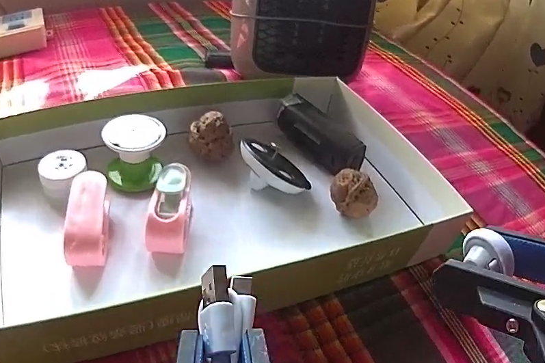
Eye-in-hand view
How far is the dark grille from where the picture was taken?
=> about 0.281 meters
From this vantage point, how far off is the black-and-white oval fob?
=> about 0.220 meters
Which is further into the scene, the small white round cap or the black rectangular block?
=> the black rectangular block
Is the width of the black rectangular block above 0.02 meters?
=> yes
Between the small white round cap seen at column 61, row 172 and the black rectangular block seen at column 319, row 137, what's the distance?
=> about 0.152 meters
